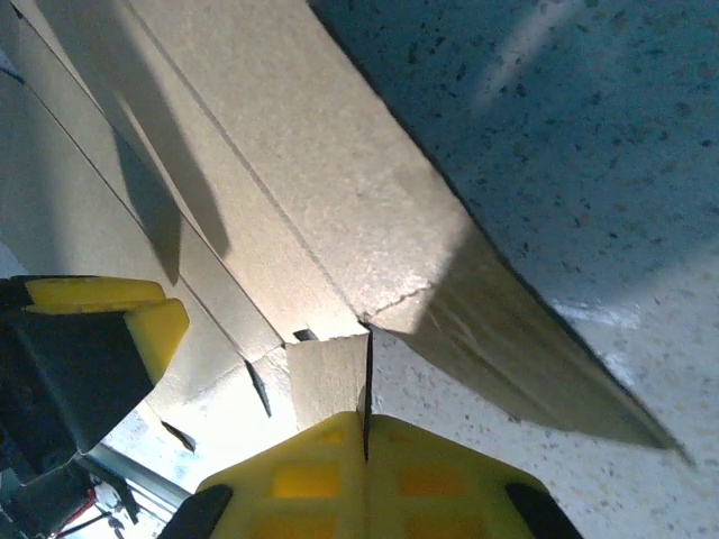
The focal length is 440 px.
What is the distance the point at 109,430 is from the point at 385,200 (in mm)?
144

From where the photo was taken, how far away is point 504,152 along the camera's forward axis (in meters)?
0.129

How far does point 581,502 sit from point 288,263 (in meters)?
0.153

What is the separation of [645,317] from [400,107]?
0.098 m

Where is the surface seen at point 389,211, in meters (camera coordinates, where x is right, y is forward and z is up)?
(0.010, 0.158, 0.022)

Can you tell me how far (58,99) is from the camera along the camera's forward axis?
233 mm

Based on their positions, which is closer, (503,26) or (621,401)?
(503,26)

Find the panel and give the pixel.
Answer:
(281, 170)

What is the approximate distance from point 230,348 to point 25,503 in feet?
1.362

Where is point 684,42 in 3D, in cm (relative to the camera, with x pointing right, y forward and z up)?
(7.4, 9.9, 5.3)

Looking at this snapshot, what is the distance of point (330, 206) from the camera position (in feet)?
0.559

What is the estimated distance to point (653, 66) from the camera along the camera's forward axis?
0.104m

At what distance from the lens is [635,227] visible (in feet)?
0.393

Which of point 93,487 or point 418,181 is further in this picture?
point 93,487

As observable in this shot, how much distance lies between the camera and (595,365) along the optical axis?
14.3cm

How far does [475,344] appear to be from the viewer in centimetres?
16.3

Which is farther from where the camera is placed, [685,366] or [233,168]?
[233,168]

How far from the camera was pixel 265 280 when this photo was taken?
20.9cm

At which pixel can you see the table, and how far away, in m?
(562, 170), 0.123 m
